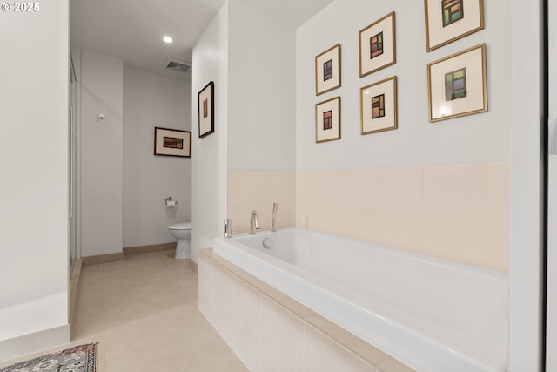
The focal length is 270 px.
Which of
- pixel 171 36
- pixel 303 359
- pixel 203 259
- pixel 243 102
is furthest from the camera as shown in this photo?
pixel 171 36

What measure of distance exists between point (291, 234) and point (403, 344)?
158 centimetres

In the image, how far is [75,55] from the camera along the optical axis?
3.13m

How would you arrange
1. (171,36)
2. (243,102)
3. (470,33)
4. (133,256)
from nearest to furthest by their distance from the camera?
1. (470,33)
2. (243,102)
3. (171,36)
4. (133,256)

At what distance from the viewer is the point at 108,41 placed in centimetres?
296

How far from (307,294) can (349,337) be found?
0.81 feet

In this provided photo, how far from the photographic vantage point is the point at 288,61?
2584 millimetres

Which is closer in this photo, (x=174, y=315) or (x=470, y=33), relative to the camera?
(x=470, y=33)

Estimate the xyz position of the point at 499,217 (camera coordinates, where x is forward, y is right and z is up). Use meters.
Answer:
(1.33, 1.10, -0.16)

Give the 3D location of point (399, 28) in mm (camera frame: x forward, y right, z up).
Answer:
(1749, 786, 1027)

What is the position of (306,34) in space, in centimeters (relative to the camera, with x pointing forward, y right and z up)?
(253, 27, 143)

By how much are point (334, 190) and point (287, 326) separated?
132 centimetres

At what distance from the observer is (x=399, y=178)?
176 cm

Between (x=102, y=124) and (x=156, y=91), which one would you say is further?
(x=156, y=91)

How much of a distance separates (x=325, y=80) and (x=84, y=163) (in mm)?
2936

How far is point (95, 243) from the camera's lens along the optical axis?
3.25 meters

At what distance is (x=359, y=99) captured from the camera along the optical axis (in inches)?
79.0

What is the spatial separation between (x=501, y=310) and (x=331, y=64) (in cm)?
196

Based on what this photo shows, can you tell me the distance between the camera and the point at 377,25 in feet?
6.14

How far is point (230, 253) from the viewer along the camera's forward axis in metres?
1.71

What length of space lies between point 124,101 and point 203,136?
175 centimetres

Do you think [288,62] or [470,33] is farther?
[288,62]

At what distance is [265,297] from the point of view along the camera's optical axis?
4.00ft
